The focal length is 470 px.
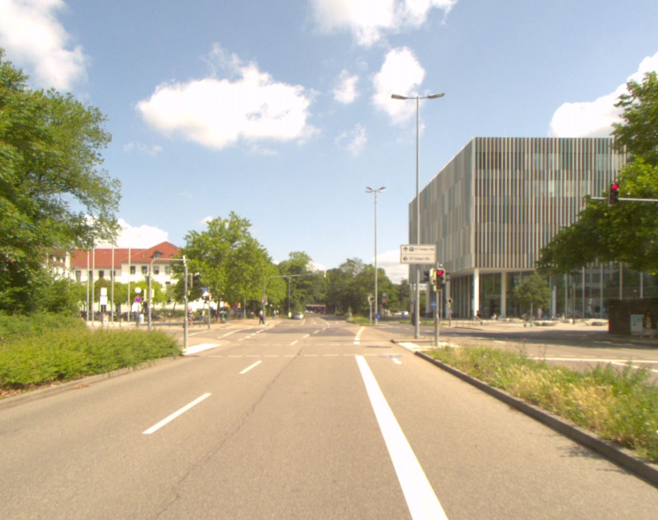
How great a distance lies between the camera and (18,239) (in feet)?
59.4

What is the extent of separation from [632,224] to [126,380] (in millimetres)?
25569

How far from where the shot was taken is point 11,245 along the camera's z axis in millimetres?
18544

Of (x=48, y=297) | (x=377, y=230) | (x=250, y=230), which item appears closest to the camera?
(x=48, y=297)

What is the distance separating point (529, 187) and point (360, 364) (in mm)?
70007

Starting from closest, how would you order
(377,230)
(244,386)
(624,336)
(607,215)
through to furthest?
1. (244,386)
2. (607,215)
3. (624,336)
4. (377,230)

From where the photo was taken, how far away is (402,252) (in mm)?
23941

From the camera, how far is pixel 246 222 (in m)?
55.4

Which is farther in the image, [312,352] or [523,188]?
[523,188]

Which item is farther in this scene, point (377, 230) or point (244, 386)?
point (377, 230)

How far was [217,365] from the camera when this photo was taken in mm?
14324

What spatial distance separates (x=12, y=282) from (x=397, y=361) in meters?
16.0

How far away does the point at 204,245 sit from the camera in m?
50.8

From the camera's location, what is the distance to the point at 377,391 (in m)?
9.06

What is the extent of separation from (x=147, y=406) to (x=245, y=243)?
46.8 meters

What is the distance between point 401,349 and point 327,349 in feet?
9.94

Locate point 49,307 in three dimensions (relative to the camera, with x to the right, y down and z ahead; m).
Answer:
(-13.64, 2.34, 21.99)

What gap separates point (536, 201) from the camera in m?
75.0

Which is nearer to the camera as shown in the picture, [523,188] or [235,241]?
[235,241]

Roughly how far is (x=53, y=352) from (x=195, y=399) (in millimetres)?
3839

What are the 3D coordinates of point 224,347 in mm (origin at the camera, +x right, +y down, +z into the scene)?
(-4948, 4089, 21371)

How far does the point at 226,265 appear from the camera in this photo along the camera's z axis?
171ft

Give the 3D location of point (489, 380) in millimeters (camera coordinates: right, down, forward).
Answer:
(2723, 2091, 8161)
